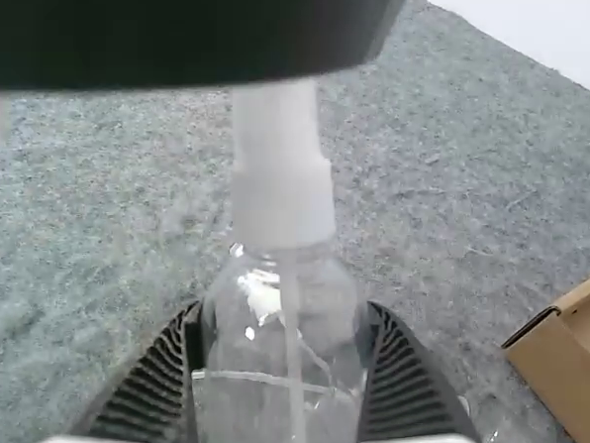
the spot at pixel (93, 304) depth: 23.0 cm
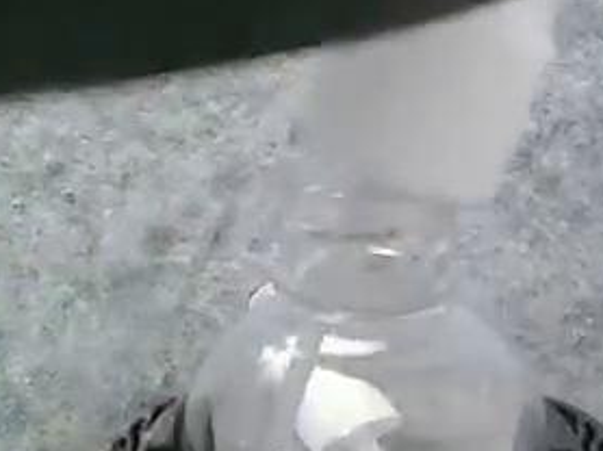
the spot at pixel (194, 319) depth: 24.8 cm
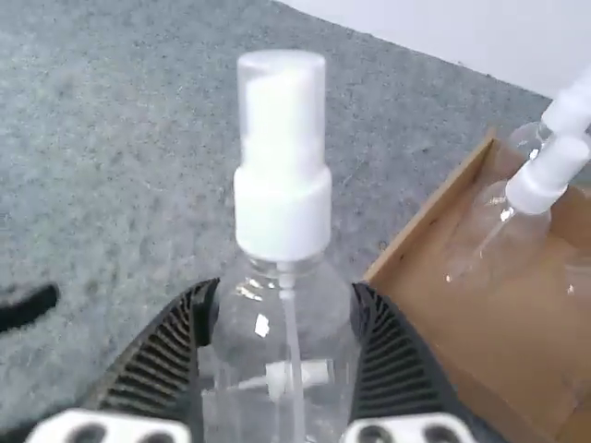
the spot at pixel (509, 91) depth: 38.2 cm
